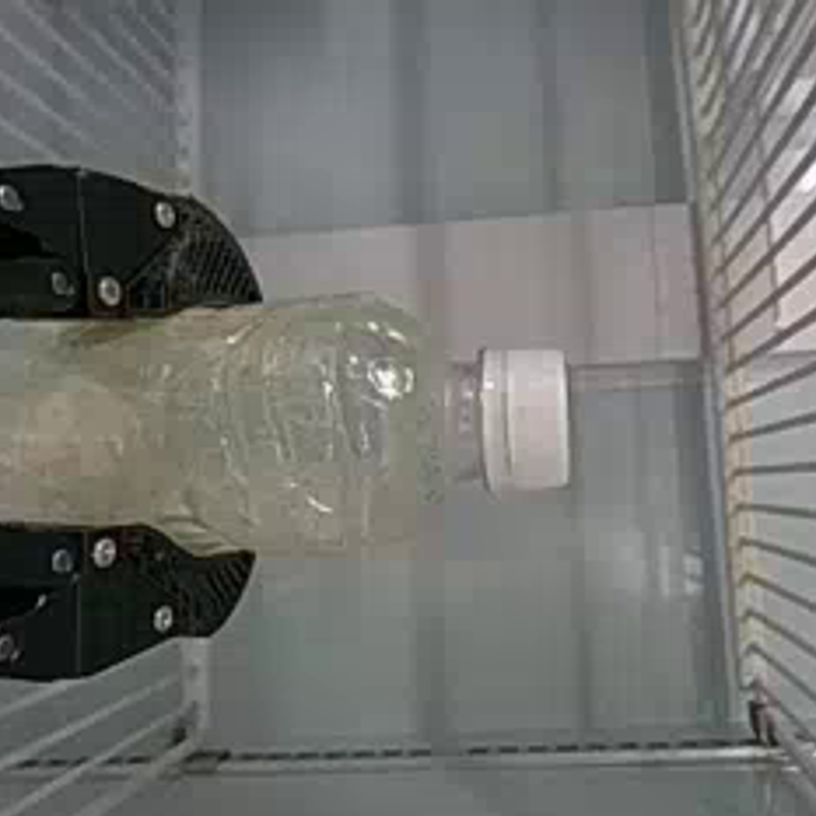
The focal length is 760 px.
**Question:** How wide is the white cap from the gripper's point of view, in mm? Roughly is fine. Say it as you would aloud.
**Answer:** seventeen millimetres

**Question:** How much does the white cap measure along its longest side, in mm? Roughly is fine. Say it as you would aloud.
**Answer:** twenty-nine millimetres

